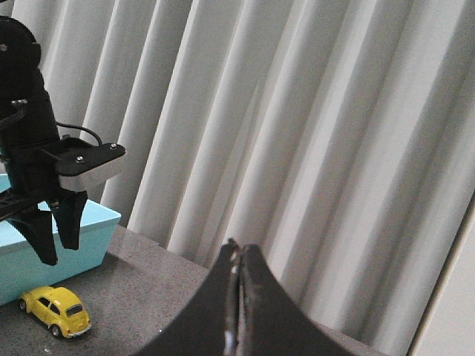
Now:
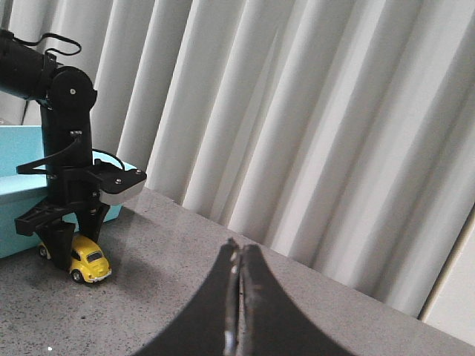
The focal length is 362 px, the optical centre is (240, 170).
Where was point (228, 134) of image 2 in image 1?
[213, 177]
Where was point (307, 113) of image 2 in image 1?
[289, 157]
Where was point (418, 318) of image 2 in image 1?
out of view
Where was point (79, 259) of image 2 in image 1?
[58, 314]
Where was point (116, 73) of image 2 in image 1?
[103, 118]
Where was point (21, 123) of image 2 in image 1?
hidden
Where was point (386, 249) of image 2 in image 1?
[370, 290]
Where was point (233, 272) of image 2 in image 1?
on the gripper
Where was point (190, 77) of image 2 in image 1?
[175, 122]
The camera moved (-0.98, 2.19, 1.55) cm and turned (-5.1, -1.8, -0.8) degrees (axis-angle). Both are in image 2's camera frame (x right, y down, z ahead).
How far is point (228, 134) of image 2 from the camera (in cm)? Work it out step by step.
Same point in image 1: (213, 177)
Lens distortion: small
Without the rotation = (213, 177) rotated by (5.1, 1.8, 0.8) degrees = (225, 144)
Parallax in y = 144 − 134 = 10 px
Pixels from centre = 144 − 170 = -26 px
Depth = (focal length × move down − pixels from centre × move ahead) ÷ parallax = (362 × 2.19 − (-26) × 1.55) ÷ 10 = (792.78 − (-40.3)) ÷ 10 = 833.08 ÷ 10 = 83.3 cm
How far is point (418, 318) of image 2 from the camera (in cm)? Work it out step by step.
Same point in image 1: out of view, so can't triangulate
Depth ≈ 70.6 cm
